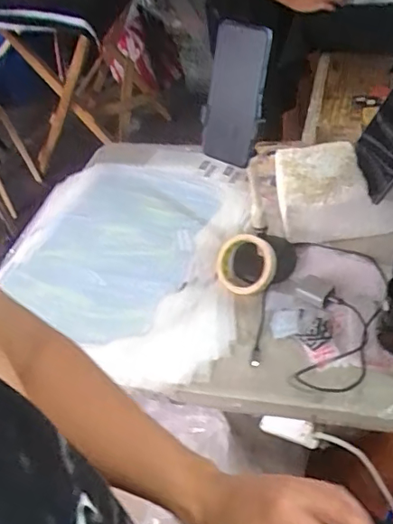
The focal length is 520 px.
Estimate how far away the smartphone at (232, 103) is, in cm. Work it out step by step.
Edges: (248, 26), (225, 163)
Physical span parallel to the image plane: about 17.8 cm
Span in pixels = sqrt((248 - 225)^2 + (163 - 26)^2) = 139 px
Depth = focal length * physical span / span in pixels = 520 * 17.8 / 139 = 66.6 cm
